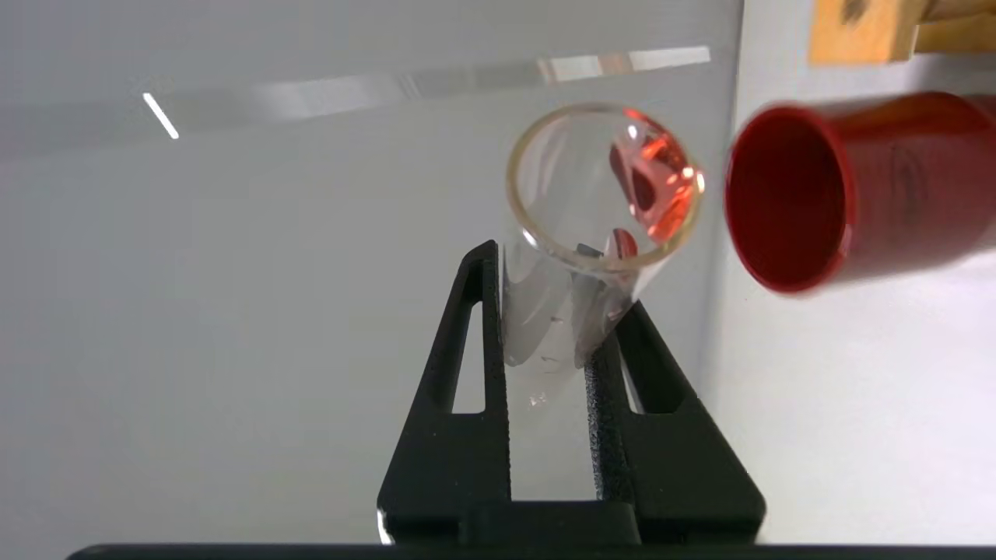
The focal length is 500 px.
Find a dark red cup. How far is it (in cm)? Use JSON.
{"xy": [862, 176], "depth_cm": 17.9}
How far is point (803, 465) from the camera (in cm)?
37.3
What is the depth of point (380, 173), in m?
0.38
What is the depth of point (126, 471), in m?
0.45
